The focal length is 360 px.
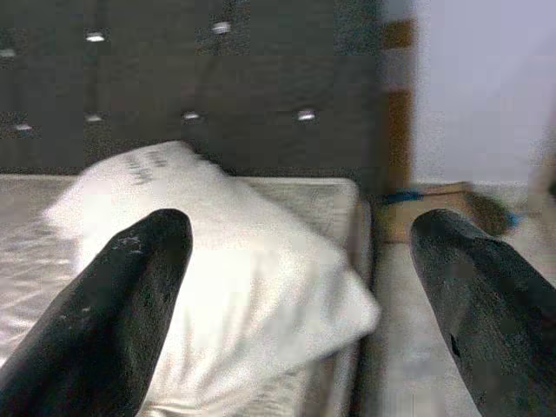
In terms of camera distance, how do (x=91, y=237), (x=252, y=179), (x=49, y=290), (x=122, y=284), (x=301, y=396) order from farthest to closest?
1. (x=252, y=179)
2. (x=49, y=290)
3. (x=91, y=237)
4. (x=301, y=396)
5. (x=122, y=284)

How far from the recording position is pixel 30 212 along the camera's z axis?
939 millimetres

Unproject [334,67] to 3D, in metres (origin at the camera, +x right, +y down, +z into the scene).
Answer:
(0.099, -0.260, 0.646)

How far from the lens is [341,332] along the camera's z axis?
478mm

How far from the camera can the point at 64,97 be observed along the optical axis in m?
0.879

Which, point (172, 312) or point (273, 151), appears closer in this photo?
point (172, 312)

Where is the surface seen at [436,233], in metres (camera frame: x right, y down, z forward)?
(0.039, 0.006, 0.088)

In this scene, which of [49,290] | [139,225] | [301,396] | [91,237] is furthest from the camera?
[49,290]

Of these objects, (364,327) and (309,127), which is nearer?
(364,327)

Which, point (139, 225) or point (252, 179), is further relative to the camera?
point (252, 179)

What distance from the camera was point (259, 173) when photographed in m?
0.866

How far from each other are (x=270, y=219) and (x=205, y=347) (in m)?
0.188

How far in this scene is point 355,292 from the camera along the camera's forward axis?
19.47 inches

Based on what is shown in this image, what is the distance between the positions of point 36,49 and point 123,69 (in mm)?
224

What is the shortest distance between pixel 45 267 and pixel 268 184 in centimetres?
51.3

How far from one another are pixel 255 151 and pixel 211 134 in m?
0.113

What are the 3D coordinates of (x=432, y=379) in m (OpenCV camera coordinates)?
(0.355, 0.395, 0.823)

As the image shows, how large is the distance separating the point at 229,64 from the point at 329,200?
343 mm

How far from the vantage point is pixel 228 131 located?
0.818 meters

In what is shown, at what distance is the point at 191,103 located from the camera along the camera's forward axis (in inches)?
31.41

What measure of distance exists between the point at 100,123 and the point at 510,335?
3.291ft

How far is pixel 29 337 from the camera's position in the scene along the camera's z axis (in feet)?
0.189

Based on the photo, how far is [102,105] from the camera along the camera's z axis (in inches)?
34.03
